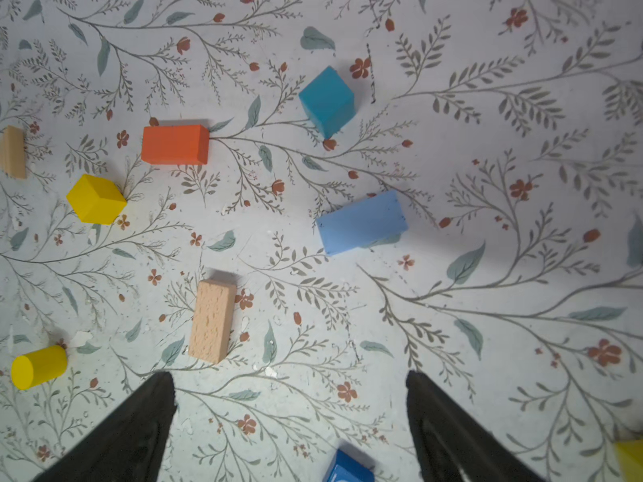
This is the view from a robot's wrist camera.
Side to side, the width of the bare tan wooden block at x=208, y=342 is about 3 cm.
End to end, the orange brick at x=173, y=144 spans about 6 cm.
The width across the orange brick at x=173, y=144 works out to 3 cm.
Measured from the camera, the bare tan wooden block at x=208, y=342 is 22 cm away.
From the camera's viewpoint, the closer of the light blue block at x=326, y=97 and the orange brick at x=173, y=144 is the light blue block.
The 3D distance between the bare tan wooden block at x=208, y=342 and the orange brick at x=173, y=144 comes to 16 cm.
